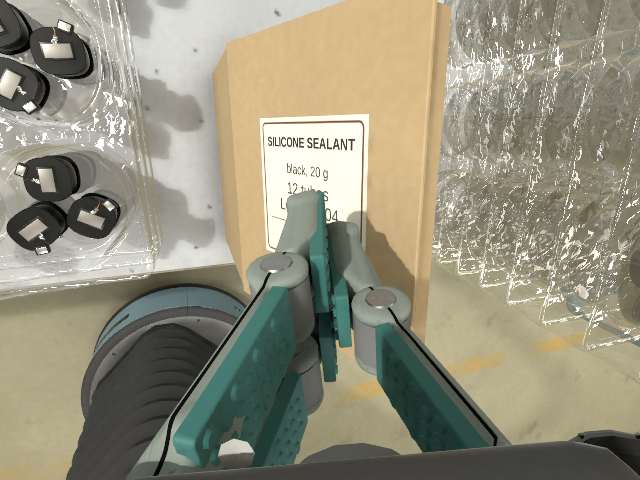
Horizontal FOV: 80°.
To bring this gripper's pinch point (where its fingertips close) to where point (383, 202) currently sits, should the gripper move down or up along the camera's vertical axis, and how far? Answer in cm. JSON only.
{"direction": "up", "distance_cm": 2.6}

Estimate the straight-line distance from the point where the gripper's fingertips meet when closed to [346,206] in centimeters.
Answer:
6.6

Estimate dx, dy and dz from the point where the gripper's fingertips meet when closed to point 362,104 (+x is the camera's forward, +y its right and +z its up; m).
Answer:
(0.040, 0.016, 0.070)

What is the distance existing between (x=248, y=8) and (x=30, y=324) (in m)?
1.159

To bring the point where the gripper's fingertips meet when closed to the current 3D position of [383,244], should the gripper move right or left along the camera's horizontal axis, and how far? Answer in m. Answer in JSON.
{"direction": "right", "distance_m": 0.027}

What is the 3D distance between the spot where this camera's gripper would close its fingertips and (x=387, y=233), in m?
0.053

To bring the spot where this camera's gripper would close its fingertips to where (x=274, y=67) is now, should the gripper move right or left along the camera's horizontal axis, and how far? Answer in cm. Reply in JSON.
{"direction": "left", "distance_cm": 2.9}

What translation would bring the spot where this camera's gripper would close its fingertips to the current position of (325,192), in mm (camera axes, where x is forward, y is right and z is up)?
(70, 0, 34)

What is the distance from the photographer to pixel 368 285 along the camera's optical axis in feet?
0.340

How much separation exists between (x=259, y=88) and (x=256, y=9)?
208 mm

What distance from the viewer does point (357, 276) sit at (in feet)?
0.350

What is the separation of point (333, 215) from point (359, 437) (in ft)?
5.584

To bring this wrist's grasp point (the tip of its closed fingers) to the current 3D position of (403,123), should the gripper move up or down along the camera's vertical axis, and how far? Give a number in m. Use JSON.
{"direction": "up", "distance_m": 0.057}

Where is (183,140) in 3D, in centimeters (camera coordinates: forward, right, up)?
(39.3, -14.1, 10.3)

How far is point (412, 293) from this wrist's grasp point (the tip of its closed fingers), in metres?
0.057

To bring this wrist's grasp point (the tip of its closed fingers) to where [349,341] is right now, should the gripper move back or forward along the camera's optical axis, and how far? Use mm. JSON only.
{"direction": "back", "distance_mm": 26}

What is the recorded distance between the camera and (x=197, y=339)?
0.995 metres

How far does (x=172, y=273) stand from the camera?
1.198 metres

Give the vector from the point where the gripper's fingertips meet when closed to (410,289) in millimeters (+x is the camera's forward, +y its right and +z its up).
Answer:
(39, 38, -14)

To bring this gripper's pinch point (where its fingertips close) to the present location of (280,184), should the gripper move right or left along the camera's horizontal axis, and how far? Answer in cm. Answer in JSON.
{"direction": "left", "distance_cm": 2.7}
